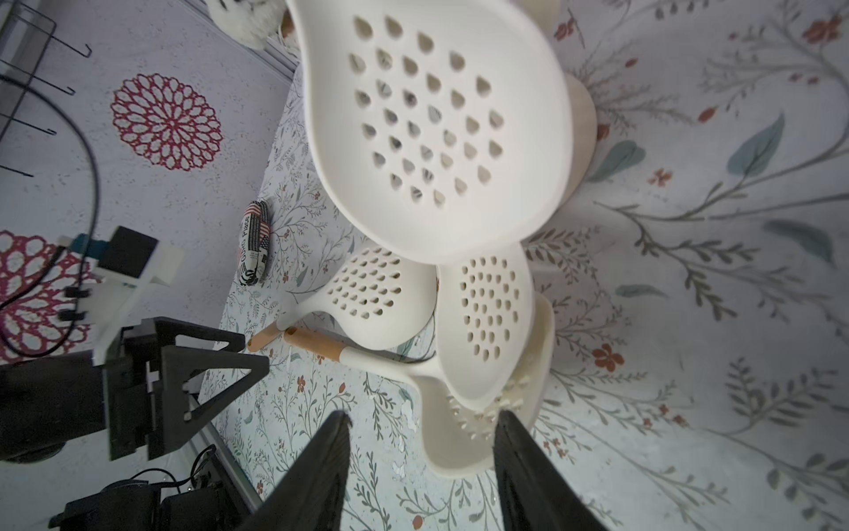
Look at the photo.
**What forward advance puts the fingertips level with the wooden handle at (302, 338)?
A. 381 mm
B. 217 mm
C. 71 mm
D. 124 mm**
B. 217 mm

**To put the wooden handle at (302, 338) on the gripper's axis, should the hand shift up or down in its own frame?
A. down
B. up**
A. down

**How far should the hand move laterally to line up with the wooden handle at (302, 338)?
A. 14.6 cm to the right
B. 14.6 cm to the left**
B. 14.6 cm to the left

